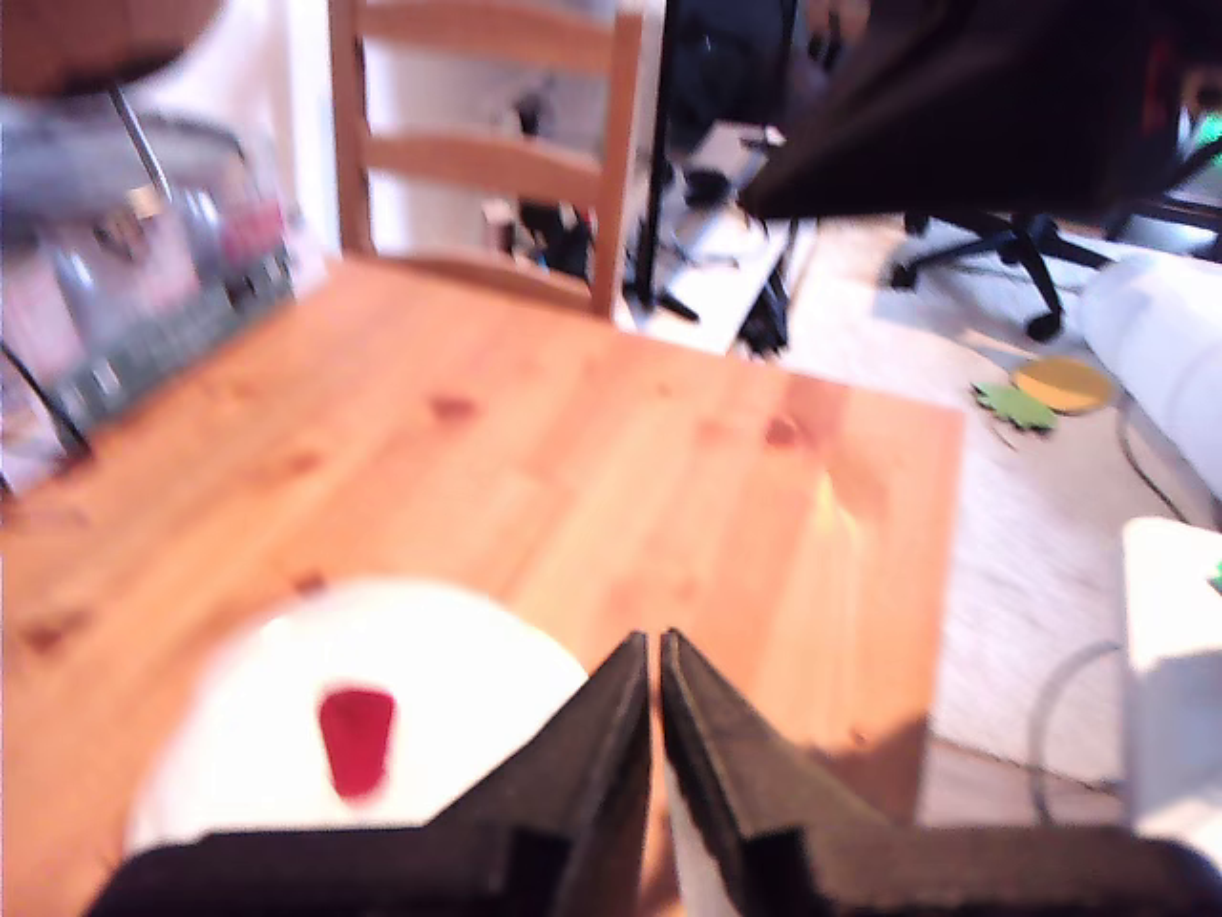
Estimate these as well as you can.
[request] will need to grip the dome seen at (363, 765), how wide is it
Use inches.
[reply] about 0.8in
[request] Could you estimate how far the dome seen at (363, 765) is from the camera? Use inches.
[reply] about 11.8in
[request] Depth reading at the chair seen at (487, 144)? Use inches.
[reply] about 32.4in
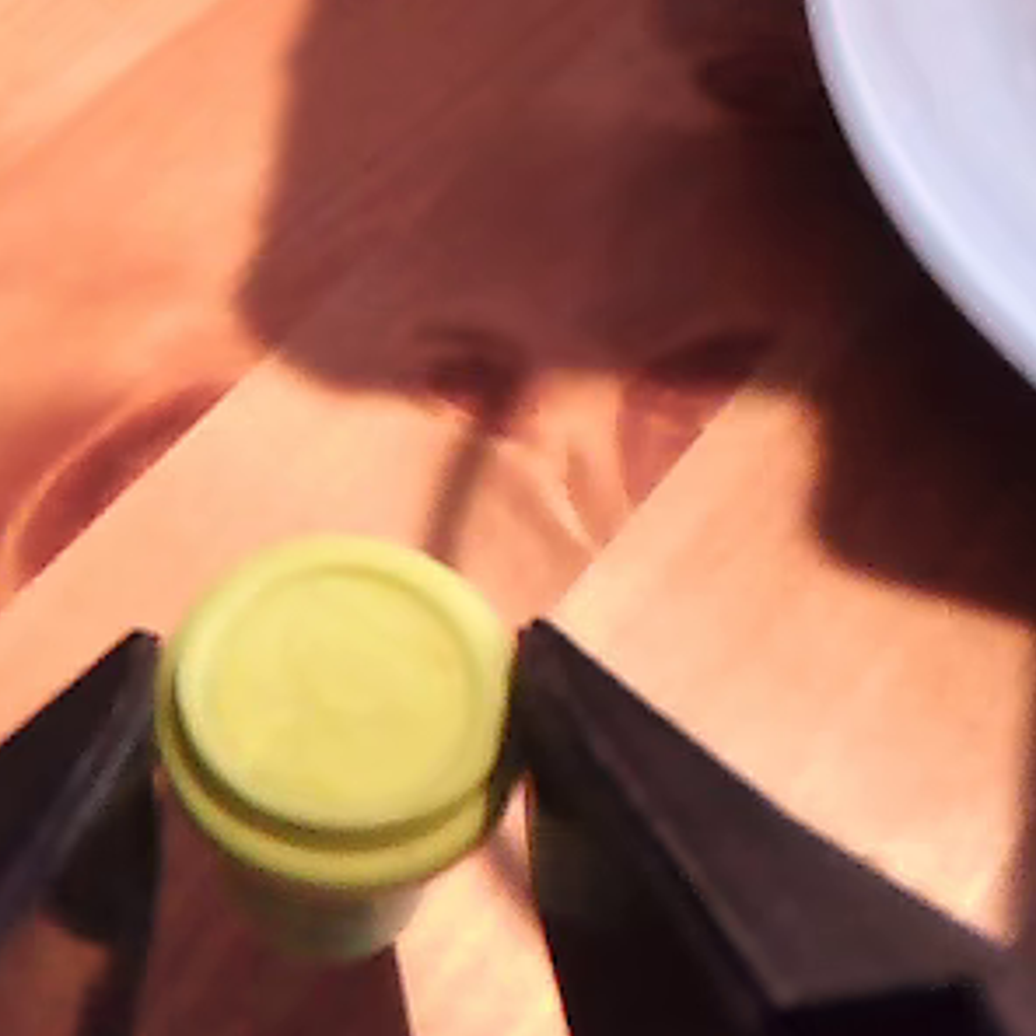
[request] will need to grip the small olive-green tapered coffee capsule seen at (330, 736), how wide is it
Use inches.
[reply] about 1.1in
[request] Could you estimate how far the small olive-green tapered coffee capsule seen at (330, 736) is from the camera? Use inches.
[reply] about 4.7in
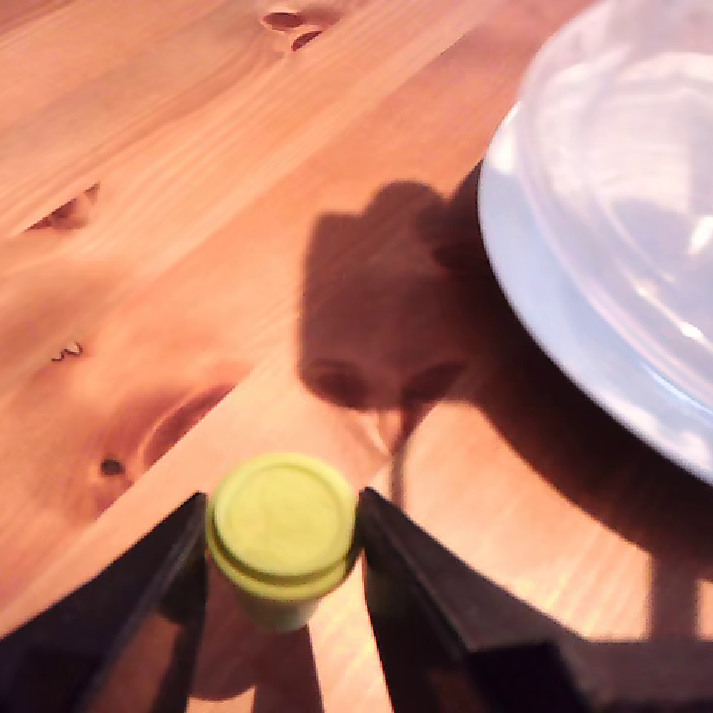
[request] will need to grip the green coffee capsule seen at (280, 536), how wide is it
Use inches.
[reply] about 1.1in
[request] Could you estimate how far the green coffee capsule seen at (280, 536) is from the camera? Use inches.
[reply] about 4.8in
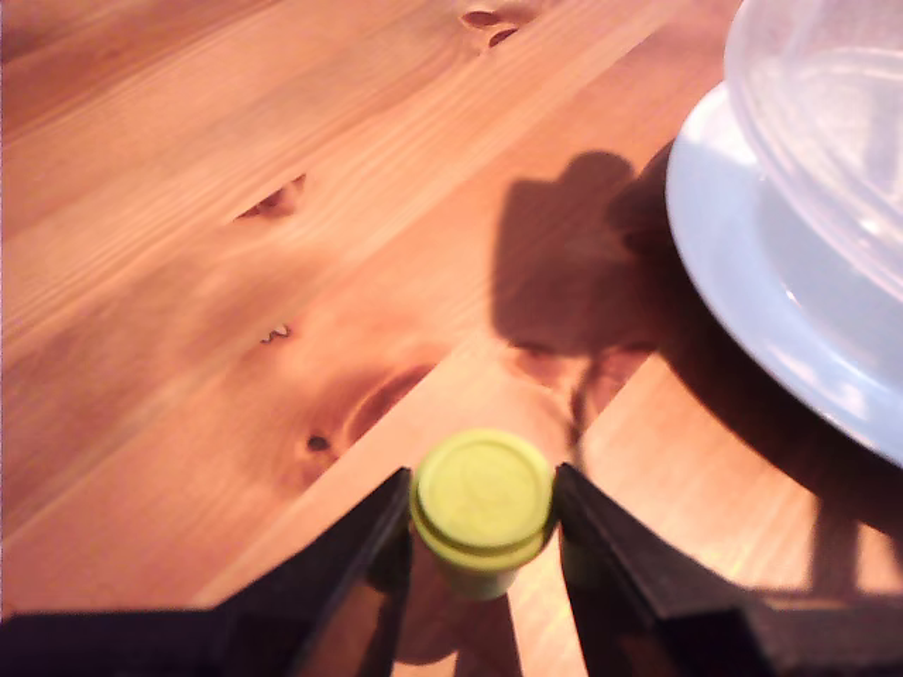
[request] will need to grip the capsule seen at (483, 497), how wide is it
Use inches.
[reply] about 1.1in
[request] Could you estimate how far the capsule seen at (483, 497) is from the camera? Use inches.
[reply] about 4.8in
